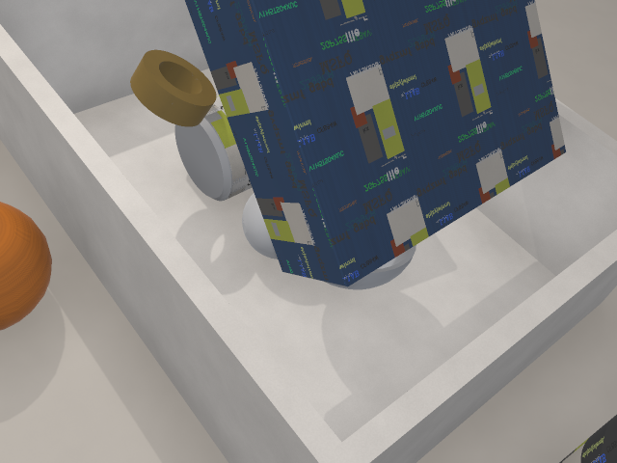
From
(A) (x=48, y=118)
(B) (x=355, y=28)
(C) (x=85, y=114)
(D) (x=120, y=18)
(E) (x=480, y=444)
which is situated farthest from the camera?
(C) (x=85, y=114)

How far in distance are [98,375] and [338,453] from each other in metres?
0.195

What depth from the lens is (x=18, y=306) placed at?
14.60 inches

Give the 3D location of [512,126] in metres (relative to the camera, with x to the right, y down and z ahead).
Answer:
(0.124, -0.064, 0.385)

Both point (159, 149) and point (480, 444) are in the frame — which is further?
point (159, 149)

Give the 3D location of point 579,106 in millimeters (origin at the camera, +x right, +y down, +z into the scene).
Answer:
(280, -129, 653)

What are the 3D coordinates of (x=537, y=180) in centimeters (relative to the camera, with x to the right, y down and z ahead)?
(17.0, -3.8, 47.0)

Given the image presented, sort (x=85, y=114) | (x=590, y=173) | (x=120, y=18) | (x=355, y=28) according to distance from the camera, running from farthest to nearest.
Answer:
(x=85, y=114) → (x=120, y=18) → (x=590, y=173) → (x=355, y=28)

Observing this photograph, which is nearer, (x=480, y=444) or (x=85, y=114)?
(x=480, y=444)

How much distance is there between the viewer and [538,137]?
0.400 m

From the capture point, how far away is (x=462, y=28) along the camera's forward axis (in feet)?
1.166

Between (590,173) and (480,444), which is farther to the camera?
(590,173)

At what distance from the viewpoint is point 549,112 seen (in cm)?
40.4

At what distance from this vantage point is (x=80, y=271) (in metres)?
0.439

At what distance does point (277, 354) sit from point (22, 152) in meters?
0.237

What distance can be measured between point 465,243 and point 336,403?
179 millimetres

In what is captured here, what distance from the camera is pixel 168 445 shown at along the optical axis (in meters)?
0.370

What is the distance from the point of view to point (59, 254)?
17.55 inches

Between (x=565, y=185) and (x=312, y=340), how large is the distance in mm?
211

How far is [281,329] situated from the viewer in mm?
428

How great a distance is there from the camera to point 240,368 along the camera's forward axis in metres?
0.282

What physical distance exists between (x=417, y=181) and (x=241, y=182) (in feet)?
0.526

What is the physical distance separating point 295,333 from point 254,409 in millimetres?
139
